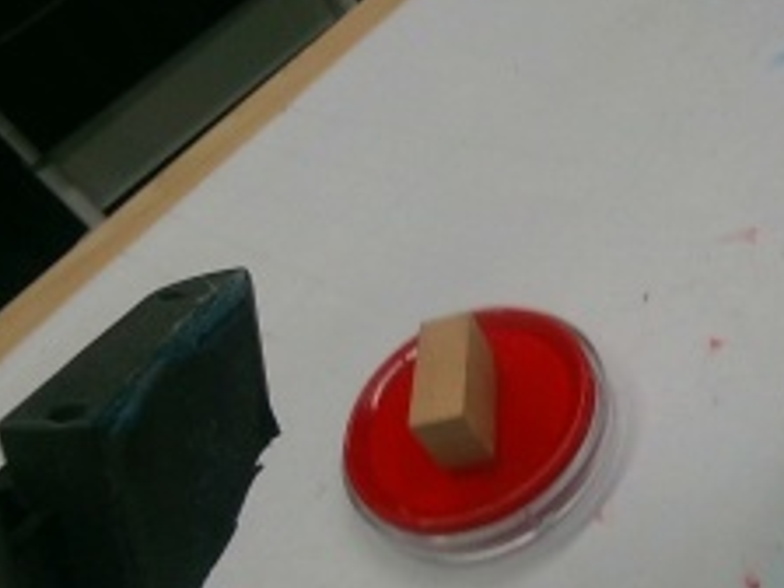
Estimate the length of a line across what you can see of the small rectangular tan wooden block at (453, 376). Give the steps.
Actual span: about 4.0 cm
Opposite edges: (453, 316), (453, 467)
Span in pixels = 467 - 316 = 151 px
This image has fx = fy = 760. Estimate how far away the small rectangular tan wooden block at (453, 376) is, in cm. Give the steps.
Depth = focal length * actual span / span in pixels = 760 * 4.0 / 151 = 20.1 cm
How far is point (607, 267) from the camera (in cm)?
24.9
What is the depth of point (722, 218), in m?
0.243
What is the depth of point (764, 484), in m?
0.182
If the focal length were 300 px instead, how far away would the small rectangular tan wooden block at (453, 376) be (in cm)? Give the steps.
Depth = focal length * actual span / span in pixels = 300 * 4.0 / 151 = 7.9 cm
